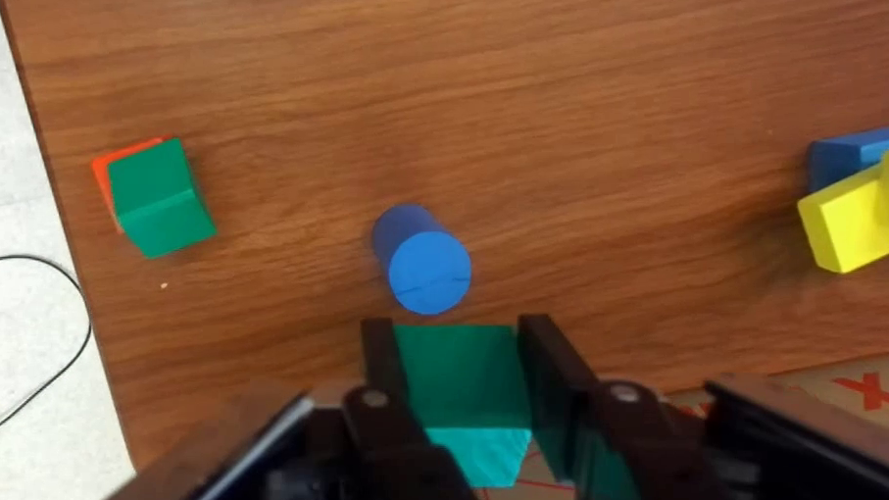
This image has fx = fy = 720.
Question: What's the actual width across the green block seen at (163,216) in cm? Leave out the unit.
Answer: 3.0

